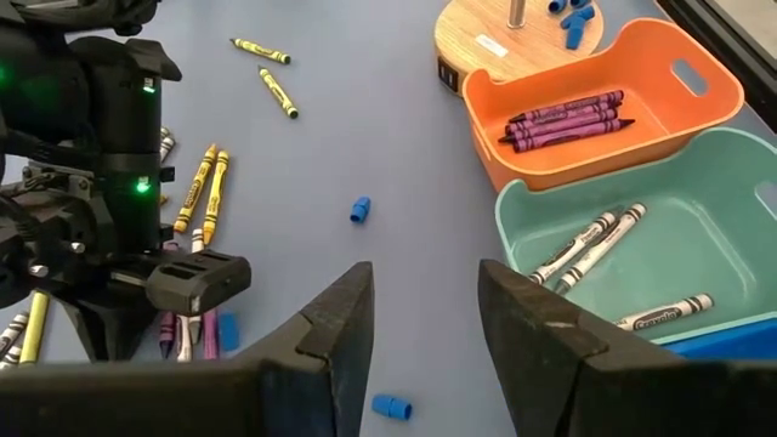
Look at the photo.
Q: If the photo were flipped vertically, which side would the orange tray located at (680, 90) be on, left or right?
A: right
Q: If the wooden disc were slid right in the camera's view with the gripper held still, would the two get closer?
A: no
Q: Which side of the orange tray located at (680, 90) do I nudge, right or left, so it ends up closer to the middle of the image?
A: right
